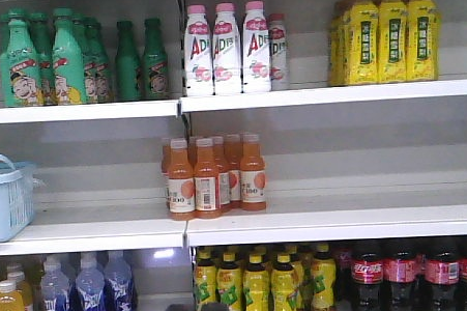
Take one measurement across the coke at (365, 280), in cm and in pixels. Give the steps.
Physical size ≈ 7.3 cm
Opposite edges: (352, 280), (382, 280)
Size in the image = 382 - 352 = 30 px
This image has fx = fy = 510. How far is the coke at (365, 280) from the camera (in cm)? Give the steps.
Distance from the camera = focal length · physical size / size in the image = 510 · 7.3 / 30 = 124.1 cm
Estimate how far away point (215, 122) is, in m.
1.437
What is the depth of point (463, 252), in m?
1.282
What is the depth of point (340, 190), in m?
1.460
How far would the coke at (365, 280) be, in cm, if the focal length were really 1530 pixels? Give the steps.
Distance from the camera = focal length · physical size / size in the image = 1530 · 7.3 / 30 = 372.3 cm
